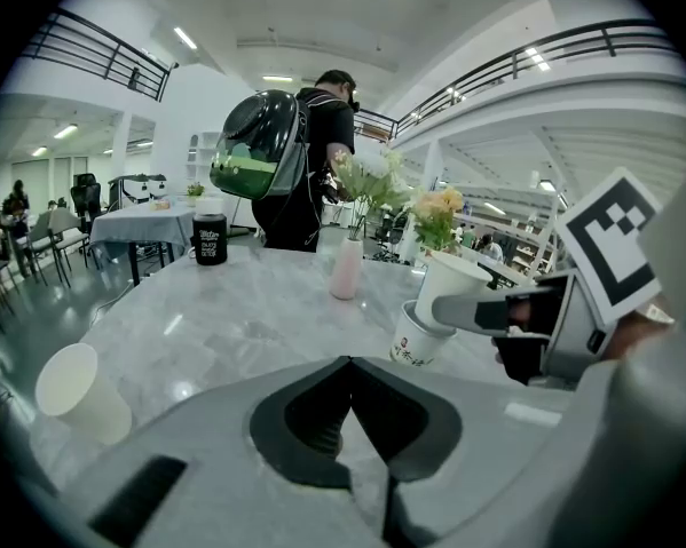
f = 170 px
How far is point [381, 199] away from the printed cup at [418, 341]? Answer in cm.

26.0

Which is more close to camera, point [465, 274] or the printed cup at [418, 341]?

point [465, 274]

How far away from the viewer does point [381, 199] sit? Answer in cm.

31.4

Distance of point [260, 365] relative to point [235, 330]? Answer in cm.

7.5

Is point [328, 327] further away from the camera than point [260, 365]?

Yes

